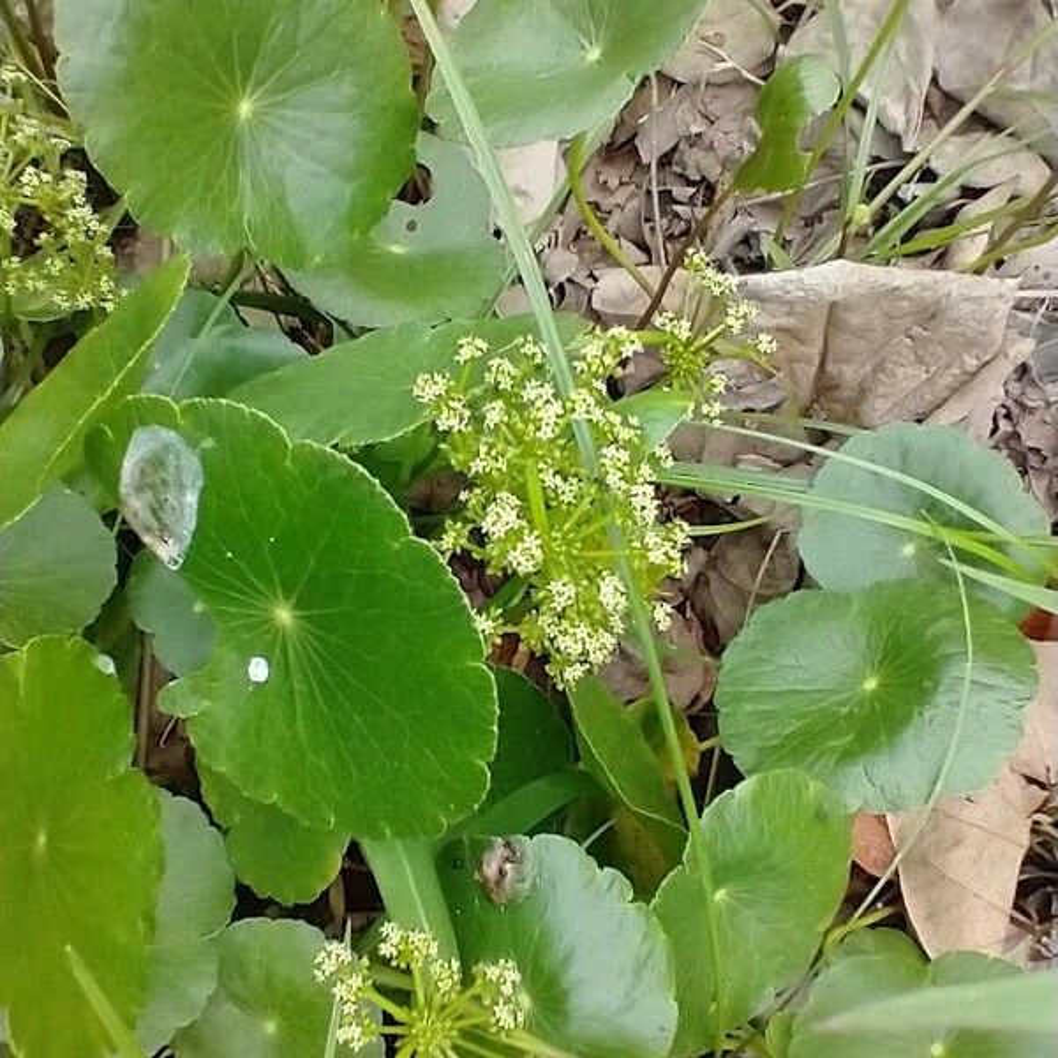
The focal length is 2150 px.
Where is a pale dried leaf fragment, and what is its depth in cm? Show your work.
Pixel: (882, 335)
Endpoints: (759, 325), (1005, 335)
Apparent size = √((1005 - 759)² + (335 - 325)²) = 246 px
Actual size ≈ 5.1 cm
Distance = focal length · actual size / apparent size = 2150 · 5.1 / 246 = 44.6 cm
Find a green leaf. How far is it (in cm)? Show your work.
Pixel: (327, 642)
Endpoints: (217, 402), (415, 833)
Apparent size = √((415 - 217)² + (833 - 402)²) = 474 px
Actual size ≈ 7.7 cm
Distance = focal length · actual size / apparent size = 2150 · 7.7 / 474 = 34.9 cm
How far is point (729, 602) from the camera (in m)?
0.444
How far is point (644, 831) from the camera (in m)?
0.398
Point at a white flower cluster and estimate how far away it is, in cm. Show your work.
Pixel: (552, 496)
Endpoints: (510, 348), (598, 665)
Apparent size = √((598 - 510)² + (665 - 348)²) = 329 px
Actual size ≈ 5.3 cm
Distance = focal length · actual size / apparent size = 2150 · 5.3 / 329 = 34.6 cm
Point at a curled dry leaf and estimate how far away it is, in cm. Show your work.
Pixel: (981, 840)
Endpoints: (928, 953), (1055, 642)
Apparent size = √((1055 - 928)² + (953 - 642)²) = 336 px
Actual size ≈ 6.6 cm
Distance = focal length · actual size / apparent size = 2150 · 6.6 / 336 = 42.2 cm
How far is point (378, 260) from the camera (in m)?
0.406
